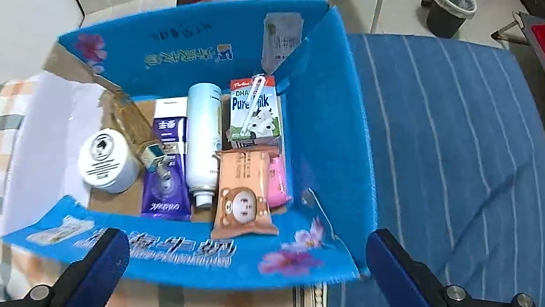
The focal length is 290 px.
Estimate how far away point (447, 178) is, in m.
0.309
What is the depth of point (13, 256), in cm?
32.5
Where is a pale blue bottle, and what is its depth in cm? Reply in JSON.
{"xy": [203, 140], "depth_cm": 32.6}
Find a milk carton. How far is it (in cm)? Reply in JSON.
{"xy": [255, 114], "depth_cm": 31.1}
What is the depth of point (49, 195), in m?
0.301
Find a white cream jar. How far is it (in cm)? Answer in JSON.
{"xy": [108, 160], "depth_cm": 31.7}
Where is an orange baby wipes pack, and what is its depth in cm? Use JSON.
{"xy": [244, 194], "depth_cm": 28.1}
